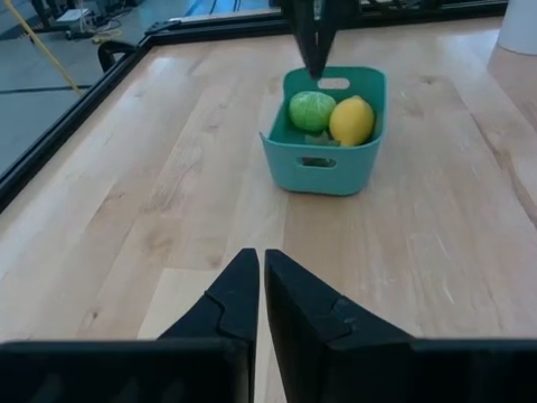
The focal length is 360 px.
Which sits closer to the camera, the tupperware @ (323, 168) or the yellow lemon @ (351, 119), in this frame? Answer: the tupperware
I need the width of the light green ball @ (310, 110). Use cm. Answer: 4.6 cm
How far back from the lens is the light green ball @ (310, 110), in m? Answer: 0.383 m
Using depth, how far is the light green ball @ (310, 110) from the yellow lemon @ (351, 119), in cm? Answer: 4.6 cm
